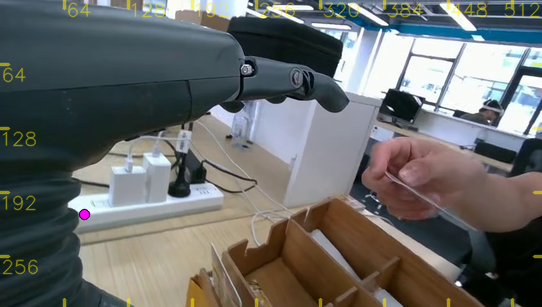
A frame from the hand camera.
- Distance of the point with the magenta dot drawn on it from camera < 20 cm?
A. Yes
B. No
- B
